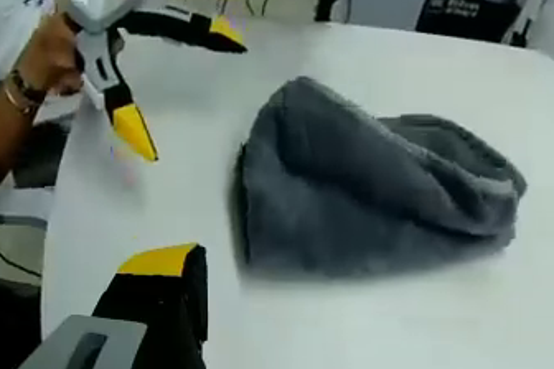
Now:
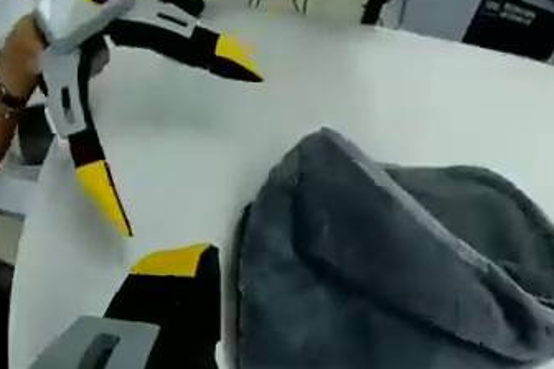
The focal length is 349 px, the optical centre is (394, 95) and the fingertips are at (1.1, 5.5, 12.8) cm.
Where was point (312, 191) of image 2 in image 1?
[293, 118]
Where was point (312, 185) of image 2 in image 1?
[293, 114]
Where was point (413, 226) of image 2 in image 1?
[373, 134]
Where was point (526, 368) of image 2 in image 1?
[481, 248]
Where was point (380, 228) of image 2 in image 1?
[347, 136]
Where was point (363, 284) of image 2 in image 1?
[338, 177]
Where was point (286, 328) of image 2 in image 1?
[282, 214]
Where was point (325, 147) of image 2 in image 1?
[302, 88]
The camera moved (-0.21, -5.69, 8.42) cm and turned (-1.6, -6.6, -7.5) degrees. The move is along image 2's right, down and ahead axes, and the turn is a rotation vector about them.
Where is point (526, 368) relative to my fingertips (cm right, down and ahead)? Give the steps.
Match in image 1: (481, 248)
Lens distortion: too large to triangulate
Depth by eye ≈ 19.0 cm
Right of the camera ≈ 10.0 cm
Down from the camera ≈ 20.7 cm
From the fingertips = (right, down, depth) − fingertips = (10.0, 20.7, 19.0) − (1.1, 5.5, 12.8) = (8.9, 15.2, 6.2) cm
Between the fingers? no
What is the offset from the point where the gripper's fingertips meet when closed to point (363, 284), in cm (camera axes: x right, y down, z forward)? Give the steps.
Match in image 1: (338, 177)
Lens distortion: too large to triangulate
Depth by eye ≈ 17.6 cm
Right of the camera ≈ -1.7 cm
Down from the camera ≈ 10.6 cm
From the fingertips = (right, down, depth) − fingertips = (-1.7, 10.6, 17.6) − (1.1, 5.5, 12.8) = (-2.8, 5.1, 4.8) cm
Between the fingers? no
